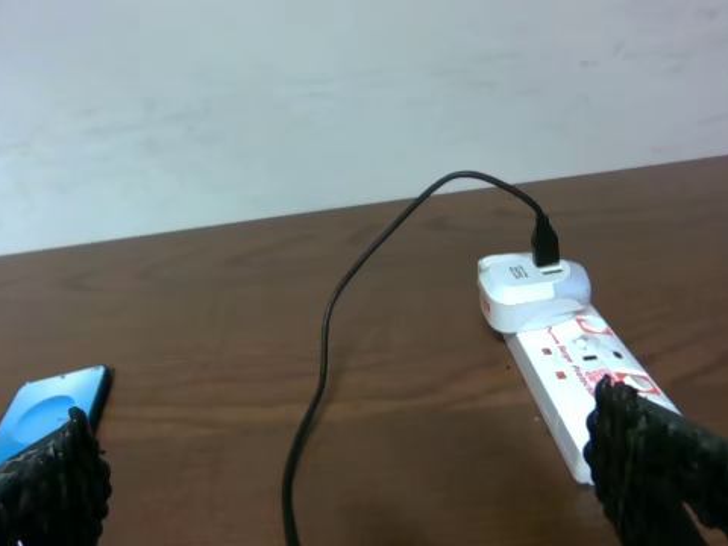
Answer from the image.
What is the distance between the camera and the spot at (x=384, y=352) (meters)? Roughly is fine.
0.38 m
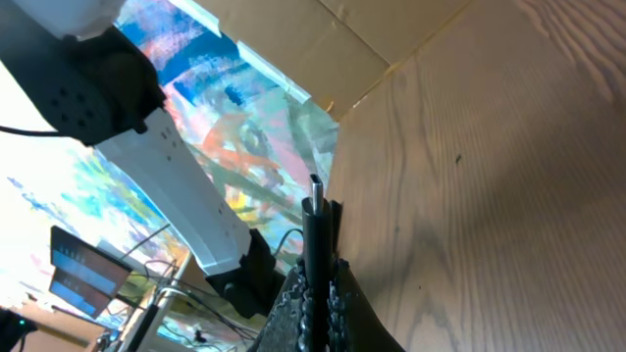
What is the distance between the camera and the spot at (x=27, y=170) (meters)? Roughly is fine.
1.34 m
